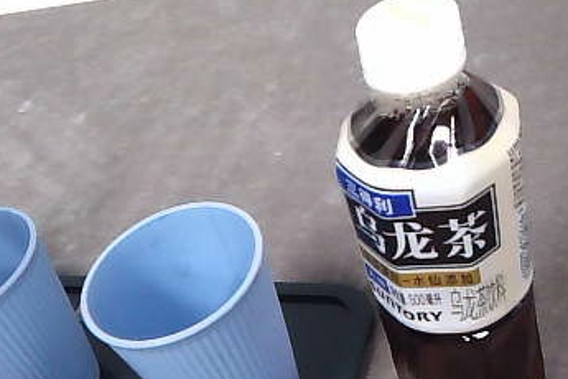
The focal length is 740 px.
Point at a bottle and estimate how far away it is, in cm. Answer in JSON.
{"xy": [430, 182], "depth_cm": 22.1}
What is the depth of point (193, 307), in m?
0.373
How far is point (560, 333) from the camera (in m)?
0.369
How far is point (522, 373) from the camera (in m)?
0.296
